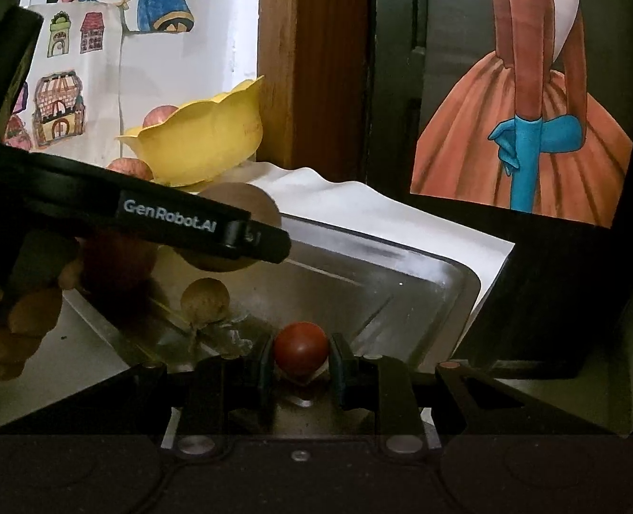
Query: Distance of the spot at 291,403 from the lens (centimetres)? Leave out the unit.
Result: 13.4
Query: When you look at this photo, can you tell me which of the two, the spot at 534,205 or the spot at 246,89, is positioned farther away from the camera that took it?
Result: spot at 534,205
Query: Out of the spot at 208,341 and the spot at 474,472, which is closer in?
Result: spot at 474,472
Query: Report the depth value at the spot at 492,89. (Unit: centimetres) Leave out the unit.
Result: 62.0
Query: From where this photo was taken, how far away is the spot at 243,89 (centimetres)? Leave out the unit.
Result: 37.5
